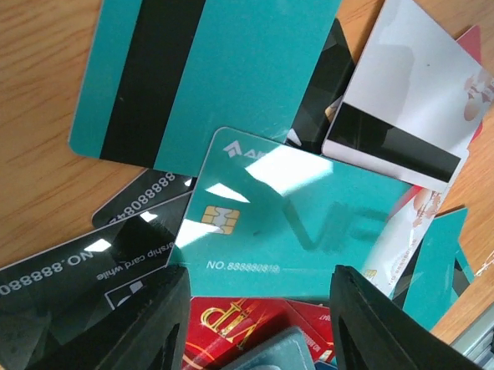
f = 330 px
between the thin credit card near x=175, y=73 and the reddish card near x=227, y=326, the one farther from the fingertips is the thin credit card.
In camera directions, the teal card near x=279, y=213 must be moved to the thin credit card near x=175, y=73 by 2.6 cm to the left, 3.6 cm up and 3.0 cm back.
